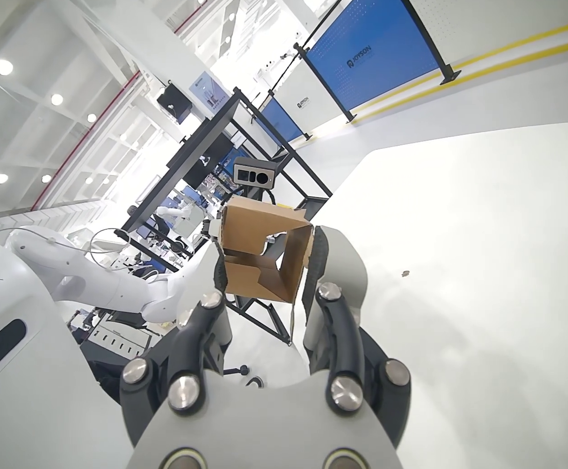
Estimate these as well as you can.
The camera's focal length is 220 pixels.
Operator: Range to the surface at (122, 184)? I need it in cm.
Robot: 473.3
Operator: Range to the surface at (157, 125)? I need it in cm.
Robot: 466.1
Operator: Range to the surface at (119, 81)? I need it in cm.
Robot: 409.8
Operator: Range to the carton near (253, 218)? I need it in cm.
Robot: 19.8
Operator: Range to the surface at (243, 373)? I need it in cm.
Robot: 131.8
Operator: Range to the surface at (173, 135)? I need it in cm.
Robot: 453.8
